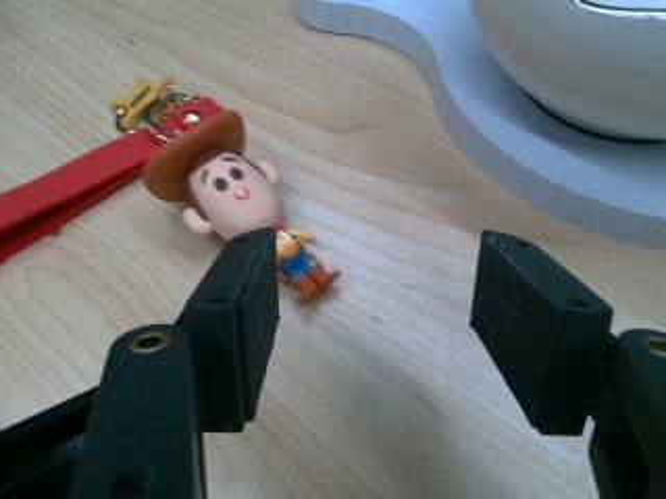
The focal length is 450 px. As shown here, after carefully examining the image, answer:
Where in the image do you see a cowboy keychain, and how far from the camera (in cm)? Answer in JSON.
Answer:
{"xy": [234, 196], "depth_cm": 14.4}

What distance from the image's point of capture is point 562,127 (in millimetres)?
166

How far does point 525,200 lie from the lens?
16.5cm

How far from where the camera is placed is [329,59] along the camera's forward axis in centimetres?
21.6

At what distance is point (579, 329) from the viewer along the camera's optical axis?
0.07m

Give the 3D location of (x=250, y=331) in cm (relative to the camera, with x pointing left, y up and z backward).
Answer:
(1.4, -1.4, -7.7)

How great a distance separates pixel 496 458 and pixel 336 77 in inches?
6.58

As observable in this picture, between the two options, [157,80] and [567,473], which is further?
[157,80]

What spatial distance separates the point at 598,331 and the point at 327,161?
0.13 m

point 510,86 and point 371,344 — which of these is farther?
point 510,86

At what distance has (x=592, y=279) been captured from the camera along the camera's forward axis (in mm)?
147

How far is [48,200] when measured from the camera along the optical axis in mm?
160

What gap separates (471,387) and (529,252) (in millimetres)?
59

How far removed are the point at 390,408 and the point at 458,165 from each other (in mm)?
98

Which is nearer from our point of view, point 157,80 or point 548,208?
point 548,208

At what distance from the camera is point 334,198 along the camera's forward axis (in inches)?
6.69

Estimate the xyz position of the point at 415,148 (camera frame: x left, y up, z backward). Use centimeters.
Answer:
(-3.3, 4.1, -18.2)

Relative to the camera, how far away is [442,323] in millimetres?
141
